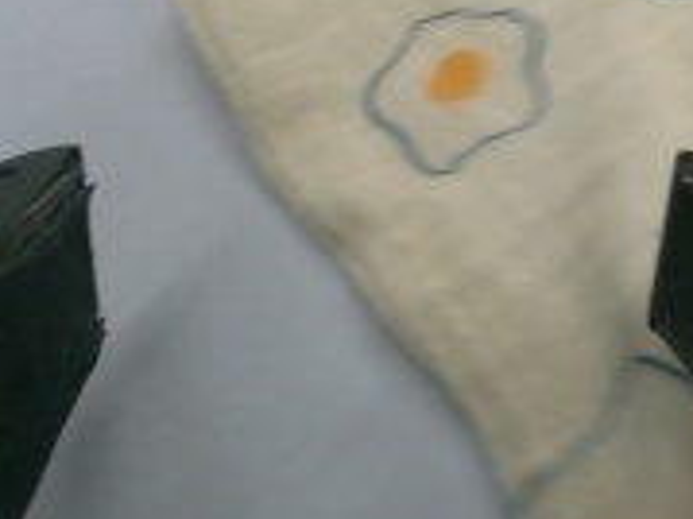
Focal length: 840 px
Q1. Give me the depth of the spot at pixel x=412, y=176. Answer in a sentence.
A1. The depth is 13.0 centimeters.

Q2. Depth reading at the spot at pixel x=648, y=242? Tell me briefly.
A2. Maybe 12.6 centimeters.

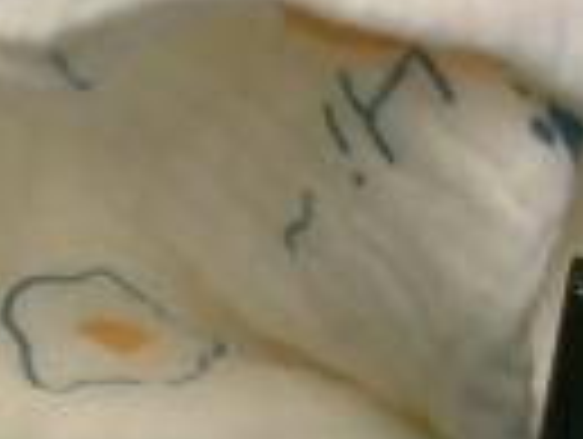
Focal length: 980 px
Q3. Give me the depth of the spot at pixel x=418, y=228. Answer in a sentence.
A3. The depth is 9.5 centimeters.

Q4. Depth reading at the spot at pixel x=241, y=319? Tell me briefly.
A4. Maybe 10.8 centimeters.

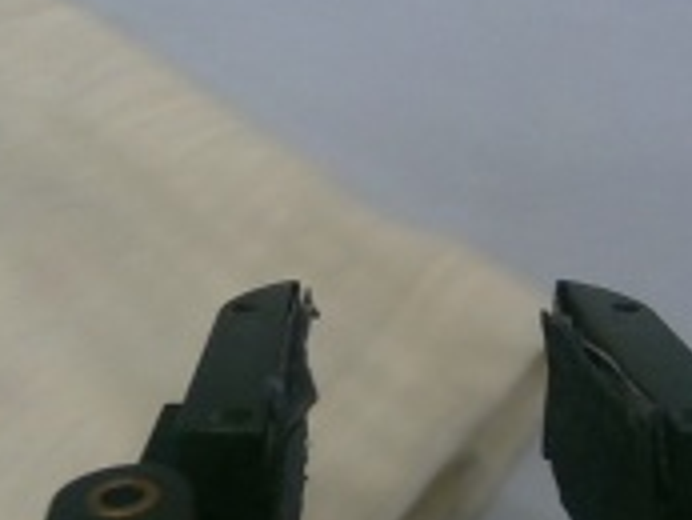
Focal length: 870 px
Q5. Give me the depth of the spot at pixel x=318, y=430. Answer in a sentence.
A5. The depth is 14.4 centimeters.

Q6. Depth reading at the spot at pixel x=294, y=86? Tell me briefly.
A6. Maybe 19.1 centimeters.

